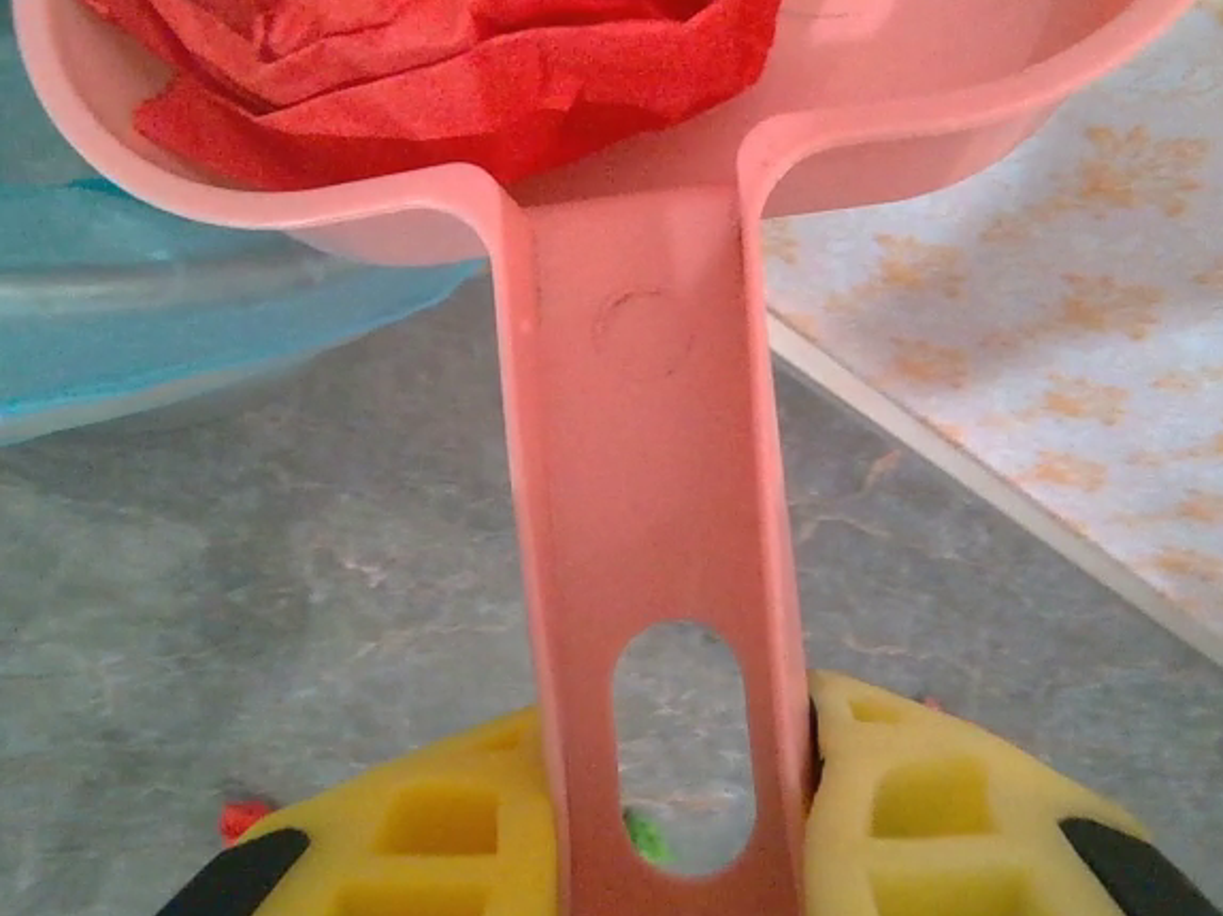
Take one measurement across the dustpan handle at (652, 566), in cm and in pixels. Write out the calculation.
Actual span: about 2.4 cm
Endpoints: (528, 580), (788, 551)
Span in the image = sqrt((788 - 528)^2 + (580 - 551)^2) = 262 px
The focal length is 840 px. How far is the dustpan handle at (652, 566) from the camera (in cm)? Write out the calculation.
Distance = focal length * actual span / span in the image = 840 * 2.4 / 262 = 7.7 cm
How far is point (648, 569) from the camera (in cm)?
8.2
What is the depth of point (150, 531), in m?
0.351
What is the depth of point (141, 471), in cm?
35.3
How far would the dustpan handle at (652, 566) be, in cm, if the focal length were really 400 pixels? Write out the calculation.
Distance = focal length * actual span / span in the image = 400 * 2.4 / 262 = 3.7 cm
